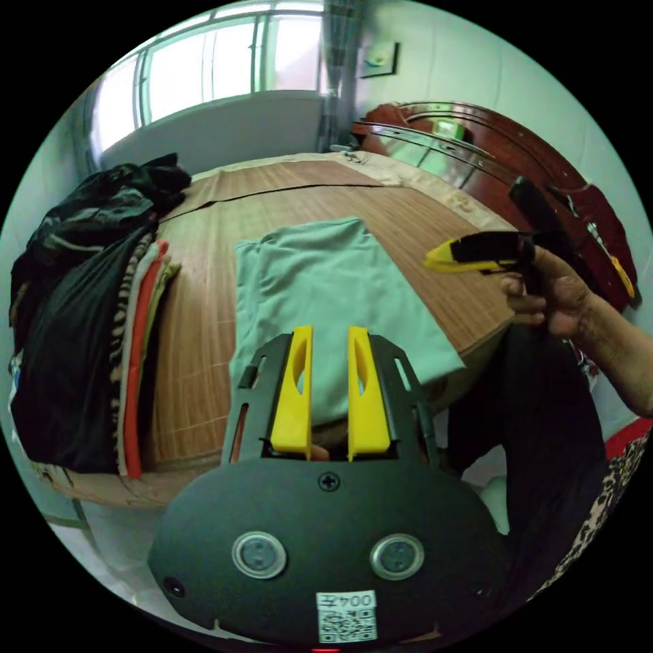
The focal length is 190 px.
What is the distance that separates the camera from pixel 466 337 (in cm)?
33.5

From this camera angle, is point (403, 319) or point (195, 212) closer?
point (403, 319)

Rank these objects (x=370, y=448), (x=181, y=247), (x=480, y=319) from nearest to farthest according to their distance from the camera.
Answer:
(x=370, y=448)
(x=480, y=319)
(x=181, y=247)

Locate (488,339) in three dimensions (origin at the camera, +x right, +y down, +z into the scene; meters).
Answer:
(0.349, 0.015, 0.336)

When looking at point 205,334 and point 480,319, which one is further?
point 480,319

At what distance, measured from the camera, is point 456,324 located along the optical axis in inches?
13.88

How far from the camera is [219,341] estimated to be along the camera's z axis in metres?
0.296

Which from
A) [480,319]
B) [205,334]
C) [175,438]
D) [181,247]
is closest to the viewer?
[175,438]

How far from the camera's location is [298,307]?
1.055 feet

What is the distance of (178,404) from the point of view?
0.759ft

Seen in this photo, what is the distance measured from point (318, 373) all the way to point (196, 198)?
42.39 inches

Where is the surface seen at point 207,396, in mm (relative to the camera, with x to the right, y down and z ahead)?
(-182, 95, 243)

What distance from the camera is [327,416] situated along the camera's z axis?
0.739 ft

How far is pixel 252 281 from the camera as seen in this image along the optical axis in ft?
1.159

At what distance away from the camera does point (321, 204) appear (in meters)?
0.637

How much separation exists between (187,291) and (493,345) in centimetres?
71.5

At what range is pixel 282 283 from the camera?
1.133ft

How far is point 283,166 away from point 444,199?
3.632ft

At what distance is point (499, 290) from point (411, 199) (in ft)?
2.206

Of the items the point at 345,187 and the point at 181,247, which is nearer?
the point at 181,247

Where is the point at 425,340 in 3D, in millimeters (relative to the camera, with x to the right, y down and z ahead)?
(169, 13, 316)

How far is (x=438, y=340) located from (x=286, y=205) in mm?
680

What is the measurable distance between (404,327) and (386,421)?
0.934 ft
